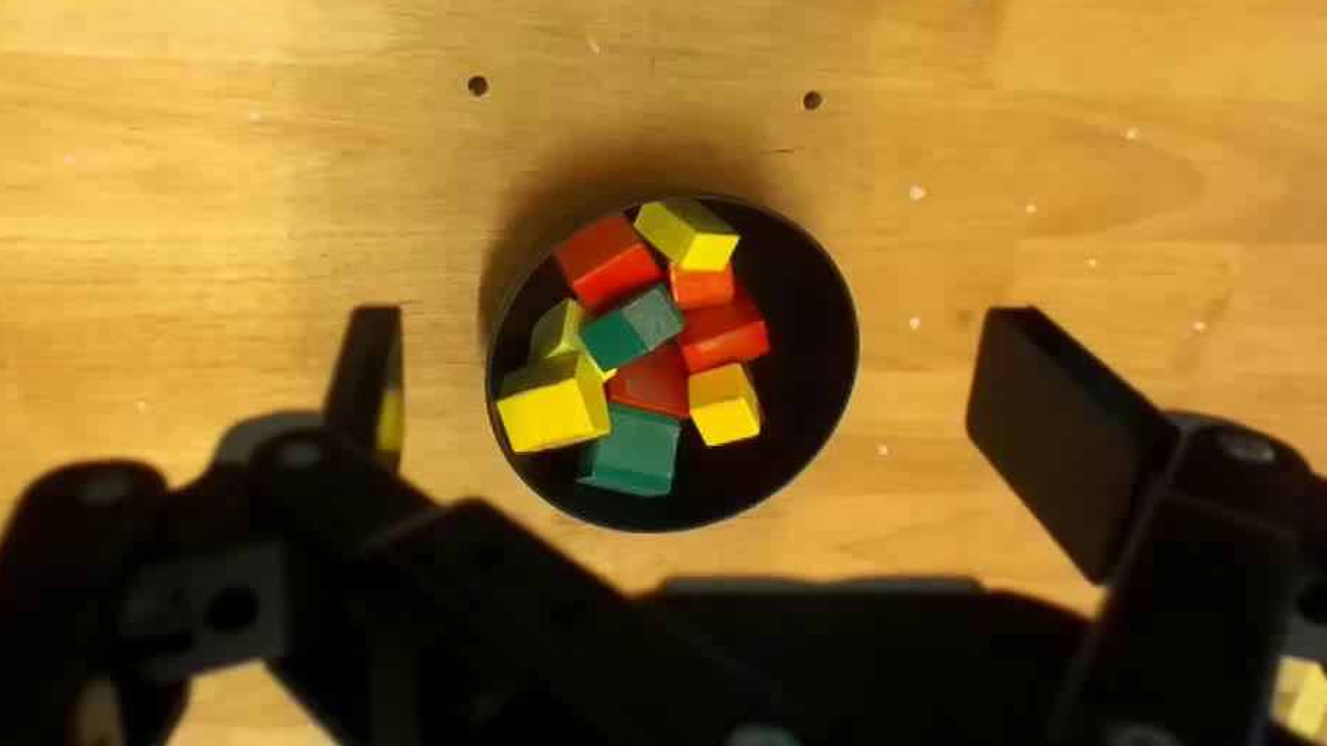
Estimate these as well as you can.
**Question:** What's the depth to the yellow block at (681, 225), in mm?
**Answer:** 486 millimeters.

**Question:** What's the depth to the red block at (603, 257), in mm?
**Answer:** 499 millimeters.

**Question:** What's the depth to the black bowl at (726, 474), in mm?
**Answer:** 538 millimeters.

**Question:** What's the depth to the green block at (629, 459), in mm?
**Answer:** 516 millimeters.

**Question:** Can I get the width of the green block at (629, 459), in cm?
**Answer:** About 4 centimeters across.

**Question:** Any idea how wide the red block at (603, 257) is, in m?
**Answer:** 0.04 meters or so.

